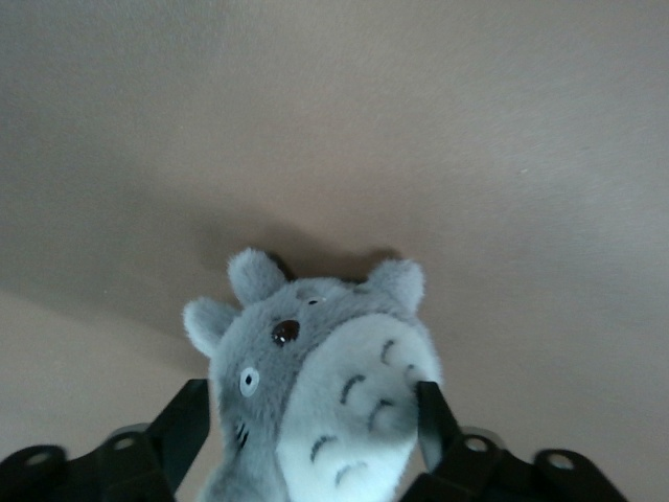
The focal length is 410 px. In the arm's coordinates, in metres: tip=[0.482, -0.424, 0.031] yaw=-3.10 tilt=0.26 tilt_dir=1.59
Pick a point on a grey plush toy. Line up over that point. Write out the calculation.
Grey plush toy: pixel (317, 366)
Going straight down, the gripper lands at: (312, 408)
Offset right in the picture ≈ 0.003 m
Offset up in the picture ≈ 0.033 m
Picture right, in the arm's axes = (cos(yaw), sin(yaw)) = (cos(-3.10), sin(-3.10)) = (-0.999, -0.042)
Picture up, in the arm's axes = (-sin(yaw), cos(yaw)) = (0.042, -0.999)
Move = offset right × picture right + offset up × picture up = 0.003 × (-0.999, -0.042) + 0.033 × (0.042, -0.999) = (-0.002, -0.033) m
Goal = tip + move = (0.482, -0.424) + (-0.002, -0.033) = (0.480, -0.457) m
Distance to move = √((-0.002)² + (-0.033)²) = 0.033 m
Lined up before moving (within 0.02 m)? 0.033 ≥ 0.02, so no
